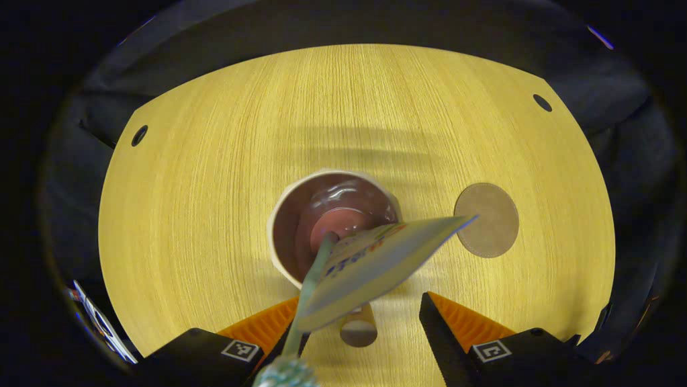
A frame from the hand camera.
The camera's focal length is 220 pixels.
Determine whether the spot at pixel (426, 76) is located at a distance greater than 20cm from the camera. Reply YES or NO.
YES

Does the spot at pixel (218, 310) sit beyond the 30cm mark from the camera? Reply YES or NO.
NO

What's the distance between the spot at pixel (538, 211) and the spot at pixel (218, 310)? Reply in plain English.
Estimated: 45.7cm.

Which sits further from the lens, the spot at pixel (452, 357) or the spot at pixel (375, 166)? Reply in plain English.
The spot at pixel (375, 166) is more distant.

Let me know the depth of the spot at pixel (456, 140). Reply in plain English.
24.0cm.

